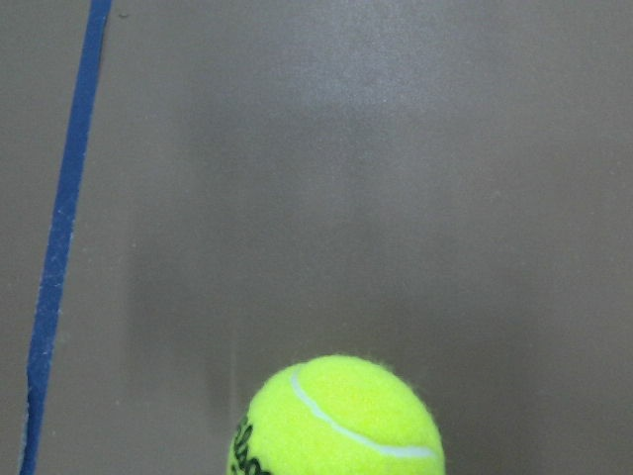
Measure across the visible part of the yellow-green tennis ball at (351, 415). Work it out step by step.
Real span: about 5.9 cm
Edges: (245, 415), (429, 415)
Span in pixels = 429 - 245 = 184 px
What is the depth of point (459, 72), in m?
0.214
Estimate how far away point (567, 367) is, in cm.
19.1
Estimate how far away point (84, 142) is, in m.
0.208
